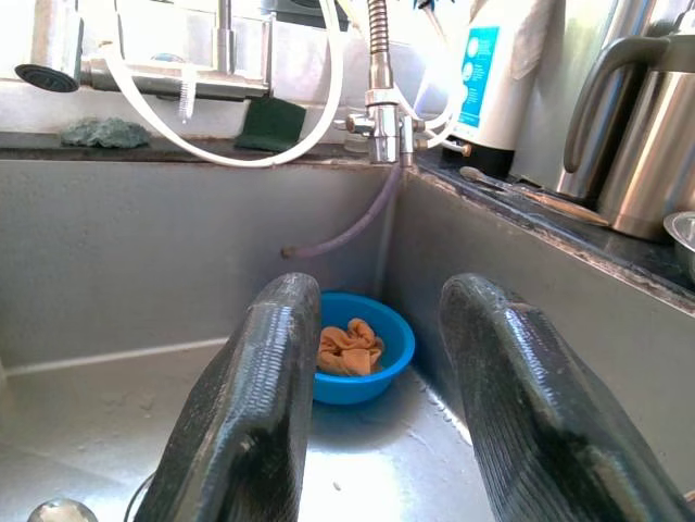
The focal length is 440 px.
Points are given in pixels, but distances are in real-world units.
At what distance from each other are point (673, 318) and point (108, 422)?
1.503 feet

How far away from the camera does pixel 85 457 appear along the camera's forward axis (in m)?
0.372

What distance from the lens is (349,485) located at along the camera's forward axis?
374mm

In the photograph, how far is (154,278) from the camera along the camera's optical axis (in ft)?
1.478

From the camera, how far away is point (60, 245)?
1.313ft

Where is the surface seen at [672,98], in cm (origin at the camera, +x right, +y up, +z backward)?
(22.9, 11.3, -31.1)

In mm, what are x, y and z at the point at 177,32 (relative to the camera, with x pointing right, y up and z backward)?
(-169, 218, -423)

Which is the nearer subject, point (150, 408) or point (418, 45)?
point (150, 408)

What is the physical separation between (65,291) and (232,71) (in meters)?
0.266

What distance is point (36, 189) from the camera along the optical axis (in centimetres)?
37.4

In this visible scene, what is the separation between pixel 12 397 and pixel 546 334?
50.6 centimetres

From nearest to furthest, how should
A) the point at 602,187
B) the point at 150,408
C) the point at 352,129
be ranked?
the point at 352,129 < the point at 602,187 < the point at 150,408

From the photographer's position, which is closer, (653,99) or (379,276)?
(653,99)

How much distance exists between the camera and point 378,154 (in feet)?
1.055

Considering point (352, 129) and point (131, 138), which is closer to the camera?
point (352, 129)

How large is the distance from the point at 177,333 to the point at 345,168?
26.2cm

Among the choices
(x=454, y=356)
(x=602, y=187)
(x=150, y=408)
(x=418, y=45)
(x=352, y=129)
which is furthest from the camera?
(x=418, y=45)

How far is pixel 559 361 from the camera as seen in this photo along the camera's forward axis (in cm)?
6.4

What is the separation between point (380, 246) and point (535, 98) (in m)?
0.234

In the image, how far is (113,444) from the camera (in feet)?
1.266

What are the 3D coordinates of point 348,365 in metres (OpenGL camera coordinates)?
(-0.004, -0.119, -0.480)

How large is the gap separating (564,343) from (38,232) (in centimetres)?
44.8

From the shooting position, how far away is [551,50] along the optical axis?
0.411 meters
